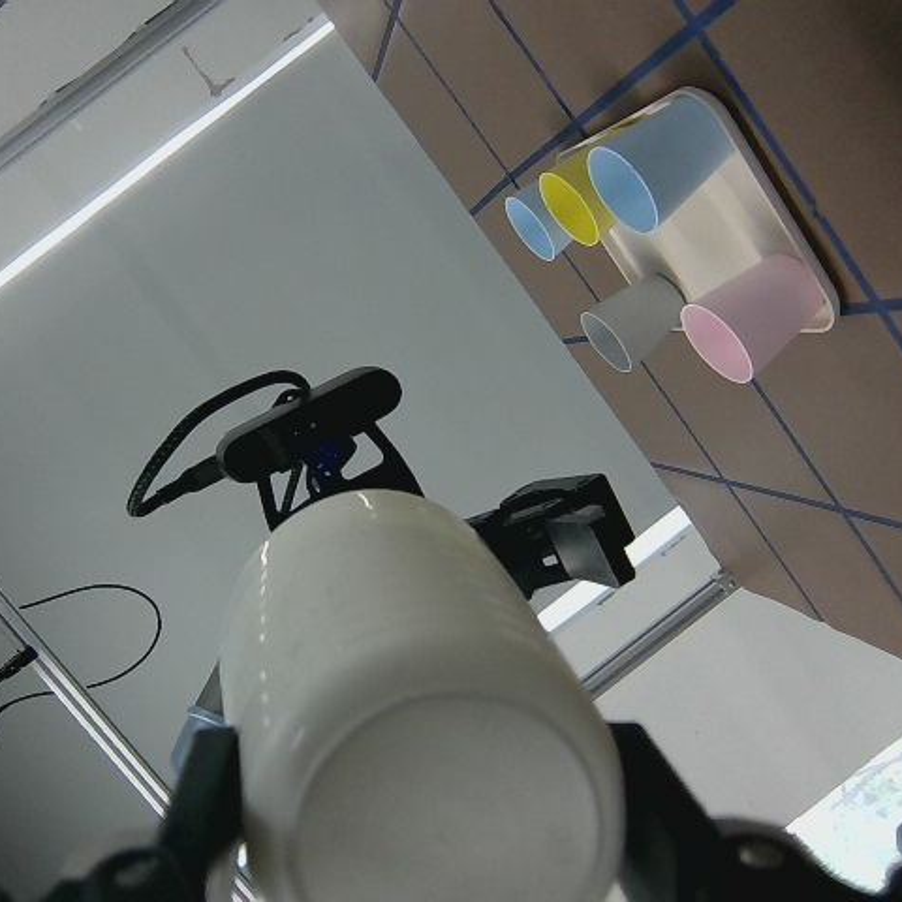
Prompt: Wider than 0.03 metres? I mean the cup at pixel (752,314). Yes or no?
Response: Yes

Prompt: From where this photo was taken, how far away is the cup at pixel (752,314)? Tell me briefly.
Response: Along the camera's viewing axis, the cup at pixel (752,314) is 0.647 metres out.

